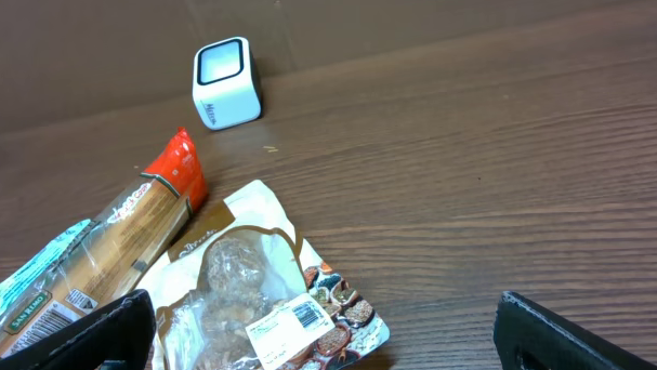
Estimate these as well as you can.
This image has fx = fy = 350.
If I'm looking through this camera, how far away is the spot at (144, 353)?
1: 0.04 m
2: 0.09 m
2: 0.09 m
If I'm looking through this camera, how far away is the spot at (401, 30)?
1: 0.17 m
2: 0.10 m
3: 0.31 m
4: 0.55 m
4: 0.55 m
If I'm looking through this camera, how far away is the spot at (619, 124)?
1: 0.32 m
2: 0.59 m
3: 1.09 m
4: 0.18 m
1: 0.32 m
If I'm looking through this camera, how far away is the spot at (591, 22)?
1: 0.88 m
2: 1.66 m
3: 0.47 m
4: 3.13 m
3: 0.47 m
